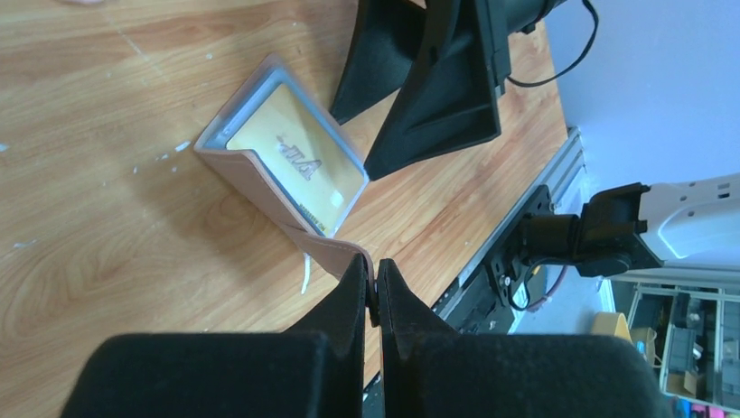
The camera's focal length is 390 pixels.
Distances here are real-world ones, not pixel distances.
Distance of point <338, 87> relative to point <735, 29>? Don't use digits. Fifty-eight centimetres
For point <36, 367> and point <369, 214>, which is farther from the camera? Point <369, 214>
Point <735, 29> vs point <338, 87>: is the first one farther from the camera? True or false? True
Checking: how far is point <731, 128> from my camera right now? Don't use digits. Fifty-six centimetres
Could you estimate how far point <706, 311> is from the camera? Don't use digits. Four hundred two centimetres
